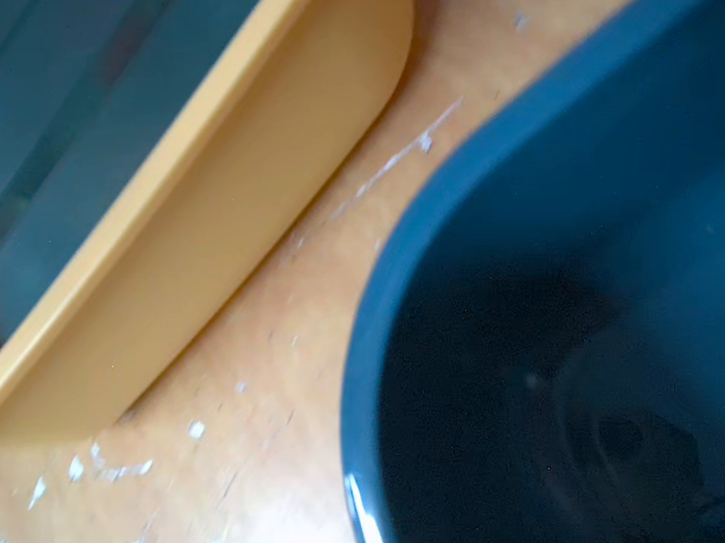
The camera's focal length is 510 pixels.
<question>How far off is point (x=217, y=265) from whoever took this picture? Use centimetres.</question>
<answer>Roughly 16.1 centimetres</answer>
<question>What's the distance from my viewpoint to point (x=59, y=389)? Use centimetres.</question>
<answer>Roughly 14.9 centimetres</answer>
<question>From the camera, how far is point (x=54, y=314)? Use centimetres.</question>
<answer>Roughly 12.2 centimetres</answer>
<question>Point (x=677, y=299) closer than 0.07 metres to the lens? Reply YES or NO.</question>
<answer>NO</answer>
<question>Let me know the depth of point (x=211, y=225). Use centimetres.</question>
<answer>Roughly 14.4 centimetres</answer>
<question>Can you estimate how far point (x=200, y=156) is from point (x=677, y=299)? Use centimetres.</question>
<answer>Roughly 12.0 centimetres</answer>
